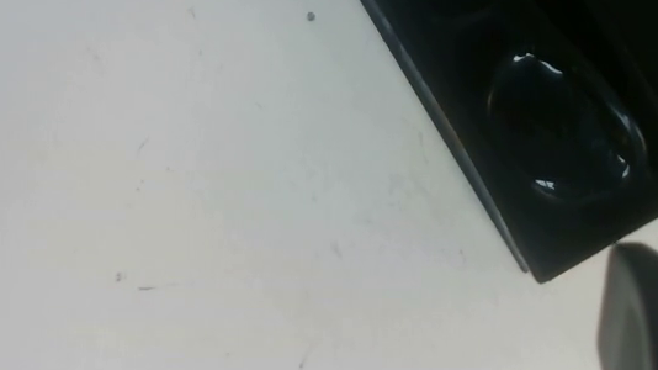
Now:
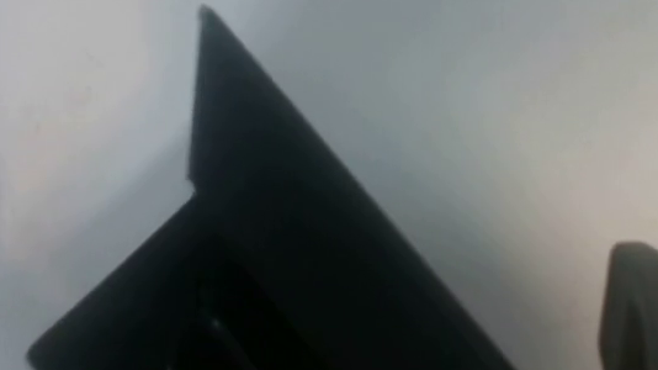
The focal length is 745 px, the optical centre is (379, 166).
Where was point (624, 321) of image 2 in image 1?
on the gripper
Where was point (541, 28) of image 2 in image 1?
out of view
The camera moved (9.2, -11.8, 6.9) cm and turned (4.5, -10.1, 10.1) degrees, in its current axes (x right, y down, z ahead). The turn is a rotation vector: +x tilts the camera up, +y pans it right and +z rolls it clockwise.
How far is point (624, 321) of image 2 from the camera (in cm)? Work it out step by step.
Same point in image 1: it moves with the camera, so can't triangulate
Estimated depth ≈ 10.9 cm
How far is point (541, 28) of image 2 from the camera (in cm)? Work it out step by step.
Same point in image 1: out of view, so can't triangulate
Estimated depth ≈ 22.9 cm
